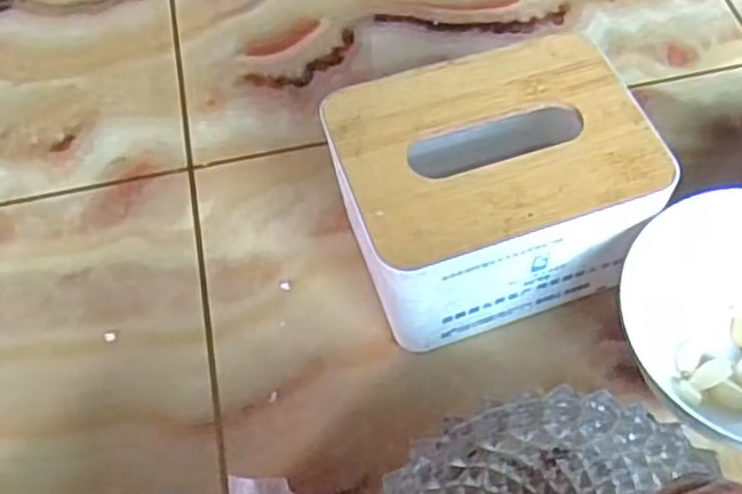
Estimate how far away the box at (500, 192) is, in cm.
42.4
